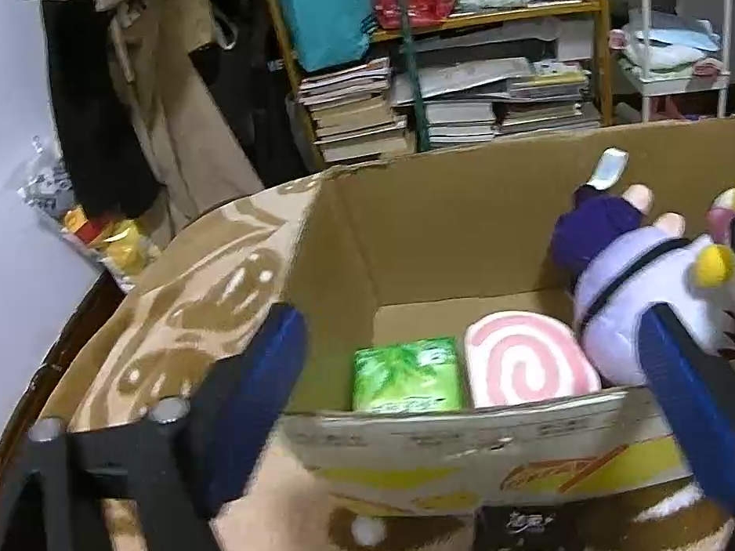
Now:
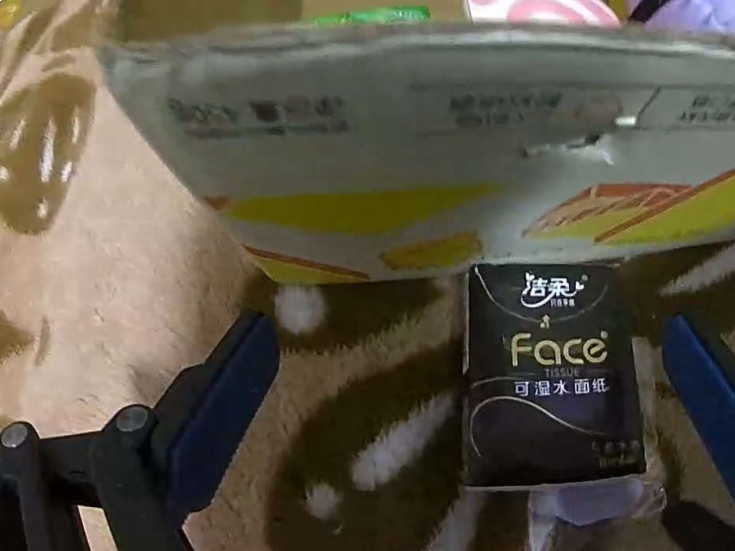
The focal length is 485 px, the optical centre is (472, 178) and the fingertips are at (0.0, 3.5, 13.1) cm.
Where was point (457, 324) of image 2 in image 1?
[472, 543]
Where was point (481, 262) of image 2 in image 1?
[484, 505]
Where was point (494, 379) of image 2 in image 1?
out of view
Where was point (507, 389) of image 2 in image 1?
out of view
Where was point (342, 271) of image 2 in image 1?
[397, 509]
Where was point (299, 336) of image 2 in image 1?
[366, 547]
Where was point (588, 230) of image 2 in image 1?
[546, 485]
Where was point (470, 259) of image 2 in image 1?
[476, 504]
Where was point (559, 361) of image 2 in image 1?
out of view
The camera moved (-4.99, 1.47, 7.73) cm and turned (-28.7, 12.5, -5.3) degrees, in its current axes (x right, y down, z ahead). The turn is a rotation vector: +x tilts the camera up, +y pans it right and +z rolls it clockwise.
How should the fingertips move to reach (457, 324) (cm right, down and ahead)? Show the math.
In image 1: (472, 543)
Lens distortion: noticeable, but triangulation still works here
With the camera's turn undone = (472, 543) rotated by (28.7, -12.5, 5.3) degrees = (355, 247)
Parallax in x = 355 - 457 = -102 px
Pixels from centre = 355 - 472 = -117 px
Depth = (focal length * move right - pixels from centre * move ahead) / parallax = (485 * (-4.99) - (-117) * 7.73) / (-102) = (-2420.15 - (-904.41)) / (-102) = -1515.74 / (-102) = 14.9 cm
Right of the camera = (x - centre x) * depth / focal length = (457 - 472) * 14.9 / 485 = -0.5 cm
Down from the camera = (y - centre y) * depth / focal length = (324 - 178) * 14.9 / 485 = 4.5 cm
Offset = (right, down, depth) - fingertips = (-0.5, 4.5, 14.9) - (0.0, 3.5, 13.1) = (-0.5, 1.0, 1.8) cm
Between the fingers? maybe
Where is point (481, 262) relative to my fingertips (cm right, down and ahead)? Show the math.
In image 1: (484, 505)
Lens distortion: noticeable, but triangulation still works here
With the camera's turn undone = (484, 505) rotated by (28.7, -12.5, 5.3) degrees = (366, 221)
Parallax in x = 366 - 481 = -115 px
Pixels from centre = 366 - 472 = -106 px
Depth = (focal length * move right - pixels from centre * move ahead) / parallax = (485 * (-4.99) - (-106) * 7.73) / (-115) = (-2420.15 - (-819.38)) / (-115) = -1600.77 / (-115) = 13.9 cm
Right of the camera = (x - centre x) * depth / focal length = (481 - 472) * 13.9 / 485 = 0.3 cm
Down from the camera = (y - centre y) * depth / focal length = (262 - 178) * 13.9 / 485 = 2.4 cm
Offset = (right, down, depth) - fingertips = (0.3, 2.4, 13.9) - (0.0, 3.5, 13.1) = (0.3, -1.1, 0.8) cm
Between the fingers? maybe
